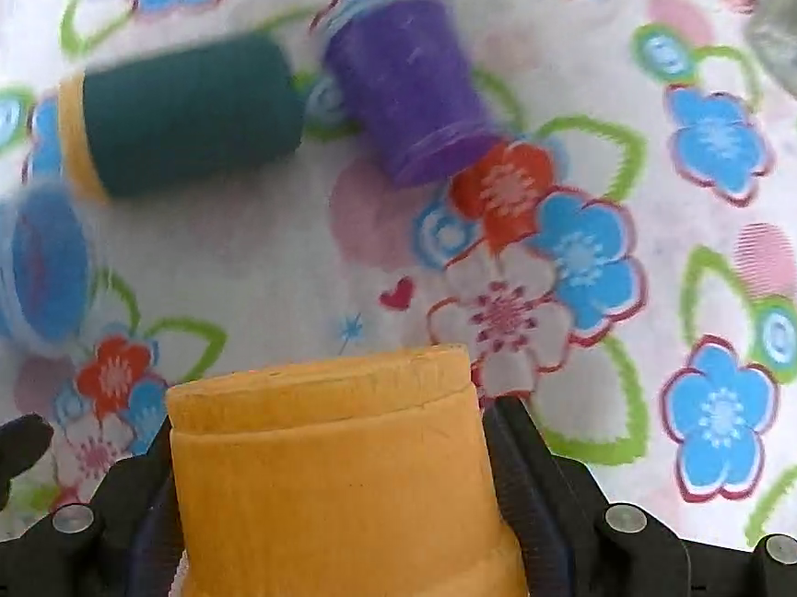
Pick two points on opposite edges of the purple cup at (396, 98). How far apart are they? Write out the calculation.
Physical size ≈ 5.9 cm
Opposite edges: (352, 117), (470, 67)
Apparent size = √((470 - 352)² + (117 - 67)²) = 128 px
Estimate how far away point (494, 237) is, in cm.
26.9
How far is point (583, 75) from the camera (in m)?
0.308
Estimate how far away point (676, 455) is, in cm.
23.0
